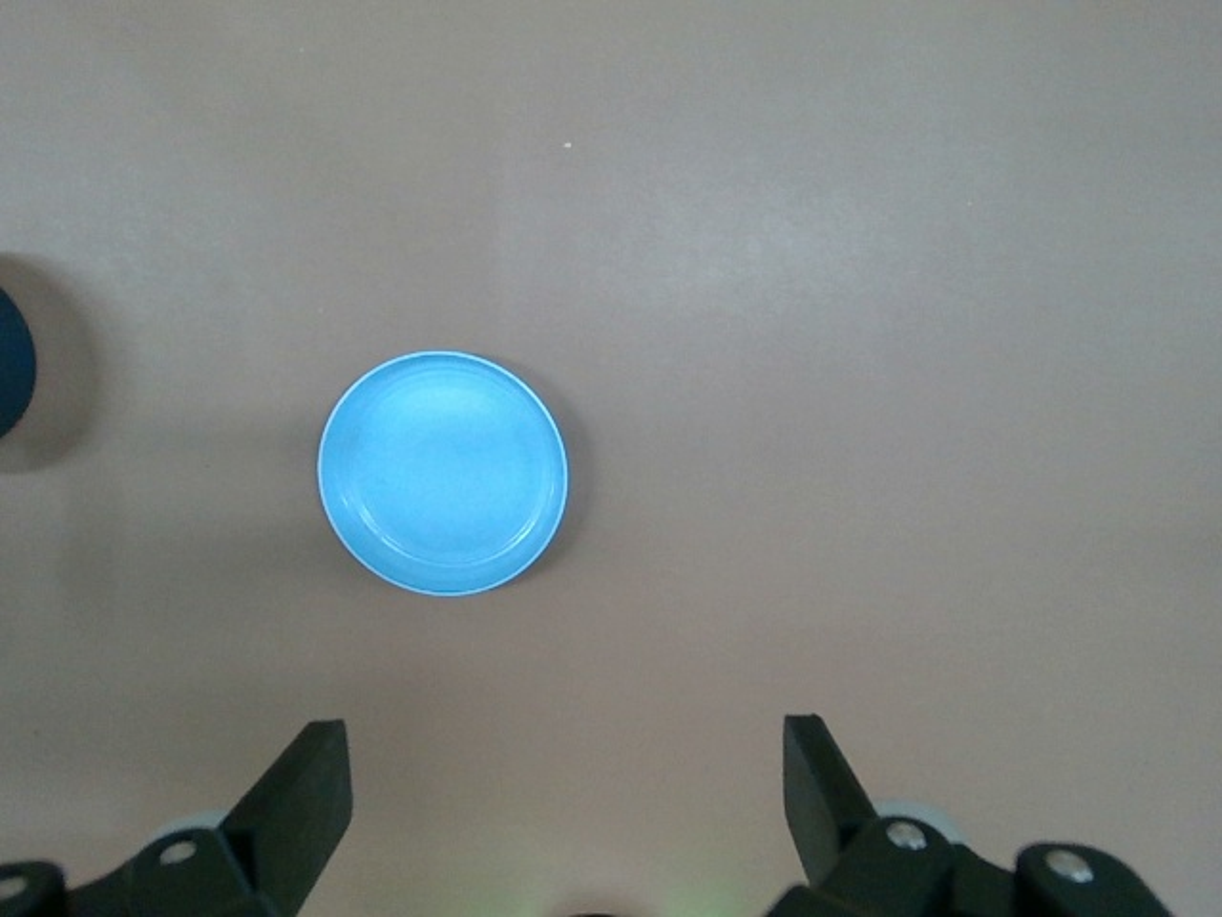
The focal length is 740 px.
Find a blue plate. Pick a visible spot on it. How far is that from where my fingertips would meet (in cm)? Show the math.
Where the fingertips would meet: at (566, 730), depth ~ 16.4 cm
Blue plate: at (443, 467), depth ~ 59.6 cm
Forward = object depth - fingertip depth = 59.6 - 16.4 = 43.2 cm
Right of the fingertips ~ -12.7 cm
Down from the fingertips ~ -5.5 cm
Total distance = sqrt(forward**2 + right**2 + down**2) = sqrt(43.2**2 + (-12.7)**2 + (-5.5)**2) = 45.4 cm
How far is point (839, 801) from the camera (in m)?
0.115
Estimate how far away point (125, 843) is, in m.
0.665
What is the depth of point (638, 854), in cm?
66.9
